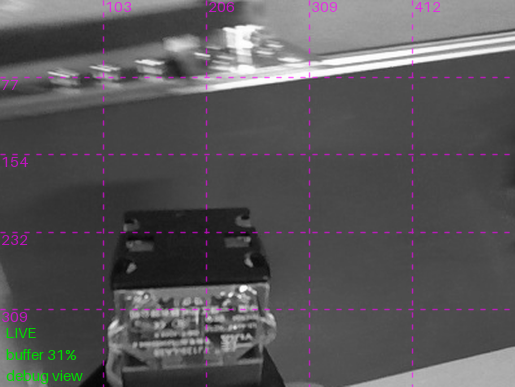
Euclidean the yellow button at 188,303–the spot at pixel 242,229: 28 millimetres.
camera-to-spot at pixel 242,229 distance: 135 millimetres.
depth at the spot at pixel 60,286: 187 millimetres.
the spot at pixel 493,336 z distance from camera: 252 millimetres.
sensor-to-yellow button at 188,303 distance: 113 millimetres.
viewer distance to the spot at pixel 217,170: 183 millimetres.
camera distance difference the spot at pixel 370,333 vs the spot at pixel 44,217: 58 millimetres.
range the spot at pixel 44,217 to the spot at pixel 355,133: 117 millimetres.
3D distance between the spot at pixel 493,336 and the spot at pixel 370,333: 66 millimetres.
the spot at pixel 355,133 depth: 190 millimetres.
